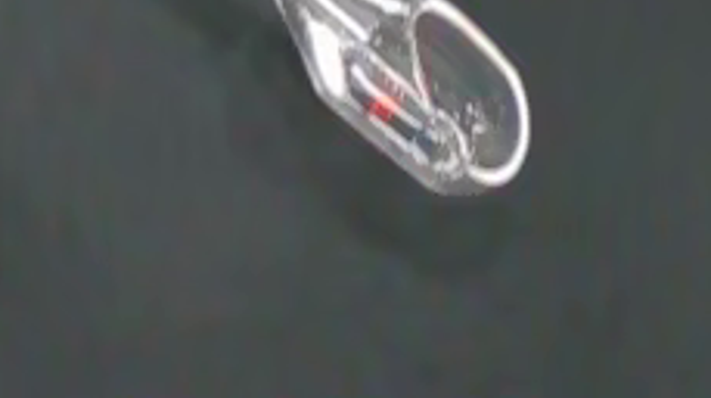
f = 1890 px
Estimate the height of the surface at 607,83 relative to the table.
About 0.0 centimeters.
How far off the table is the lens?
About 34.3 centimeters.
